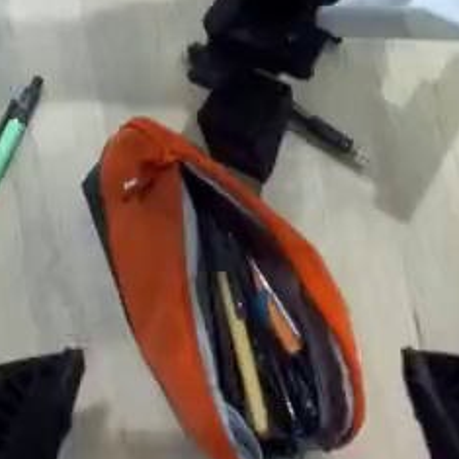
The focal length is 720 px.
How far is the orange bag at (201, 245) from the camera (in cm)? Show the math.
True size ≈ 21.5 cm
Opposite edges: (137, 120), (306, 450)
Apparent size = √((306 − 137)² + (450 − 120)²) = 371 px
Depth = focal length × true size / apparent size = 720 × 21.5 / 371 = 41.7 cm
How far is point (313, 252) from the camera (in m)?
0.38
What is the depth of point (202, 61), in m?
0.42
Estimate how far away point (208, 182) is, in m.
0.39
